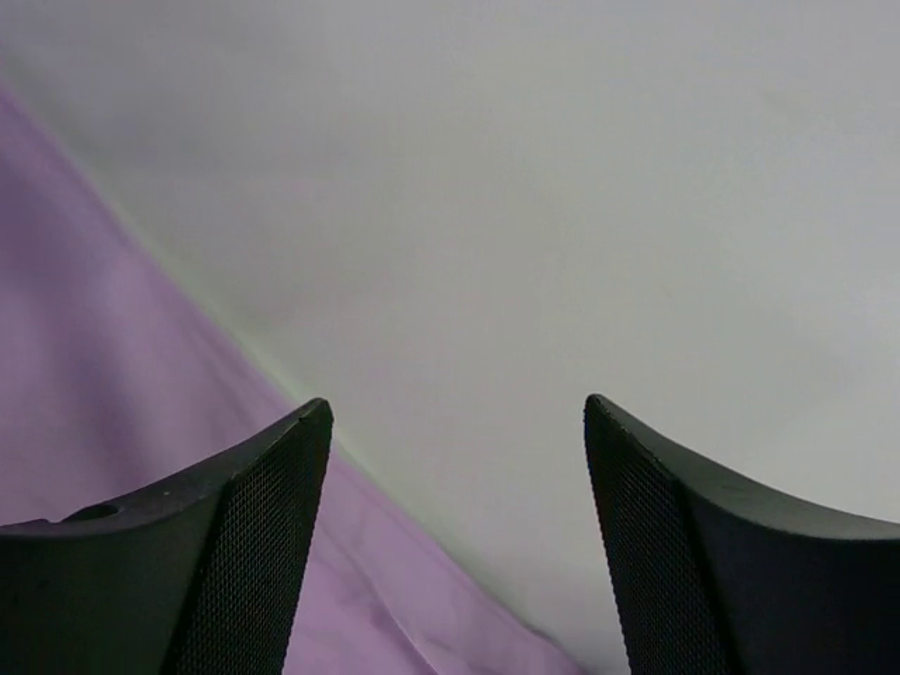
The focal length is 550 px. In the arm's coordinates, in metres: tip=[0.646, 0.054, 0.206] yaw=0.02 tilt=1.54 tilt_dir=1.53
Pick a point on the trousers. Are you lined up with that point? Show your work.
Trousers: pixel (113, 408)
Where the gripper would land, going straight down: (31, 511)
Error right in the picture ≈ 0.014 m
Error up in the picture ≈ 0.053 m
Picture right, in the arm's axes = (cos(yaw), sin(yaw)) = (cos(0.02), sin(0.02)) = (1.000, 0.020)
Picture up, in the arm's axes = (-sin(yaw), cos(yaw)) = (-0.020, 1.000)
Move = error right × picture right + error up × picture up = 0.014 × (1.000, 0.020) + 0.053 × (-0.020, 1.000) = (0.013, 0.053) m
New position = tip + move = (0.646, 0.054) + (0.013, 0.053) = (0.659, 0.107) m
Length of the move = √(0.013² + 0.053²) = 0.055 m
Lined up (within 0.02 m)? 0.055 ≥ 0.02, so no
